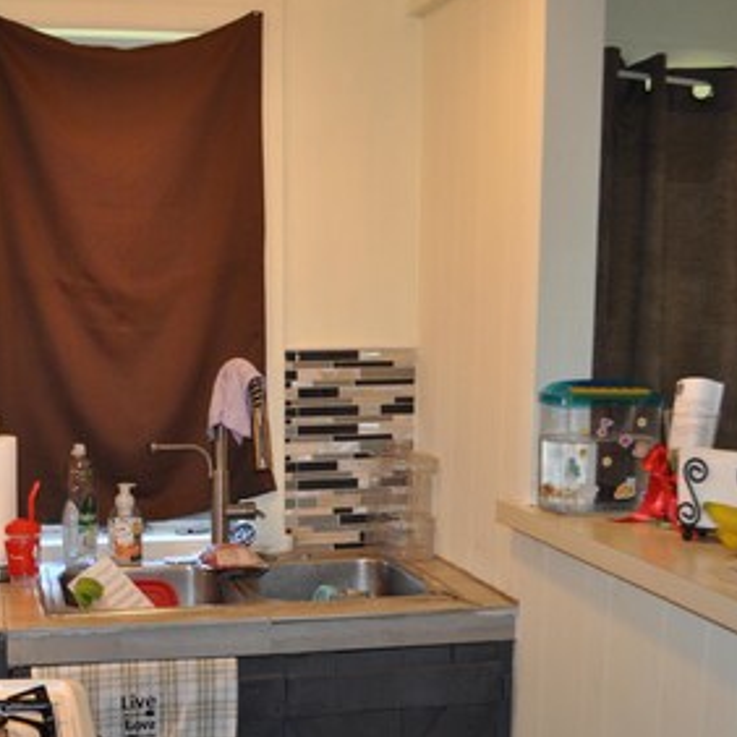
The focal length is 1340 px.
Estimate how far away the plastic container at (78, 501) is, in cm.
321.7
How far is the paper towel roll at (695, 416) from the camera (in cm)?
243.9
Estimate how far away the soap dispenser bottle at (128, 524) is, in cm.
318.8
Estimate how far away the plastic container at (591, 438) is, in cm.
265.8
